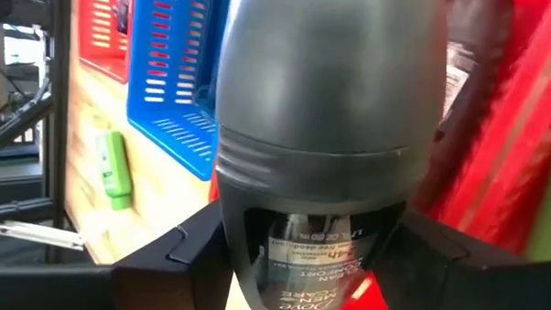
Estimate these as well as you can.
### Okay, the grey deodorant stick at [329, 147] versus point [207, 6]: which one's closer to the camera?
The grey deodorant stick at [329, 147]

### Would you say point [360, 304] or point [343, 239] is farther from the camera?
Point [360, 304]

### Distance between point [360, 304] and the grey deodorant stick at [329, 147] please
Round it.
10 cm

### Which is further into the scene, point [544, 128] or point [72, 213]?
Point [72, 213]

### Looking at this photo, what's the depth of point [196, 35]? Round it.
24 cm

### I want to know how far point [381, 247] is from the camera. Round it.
8 cm

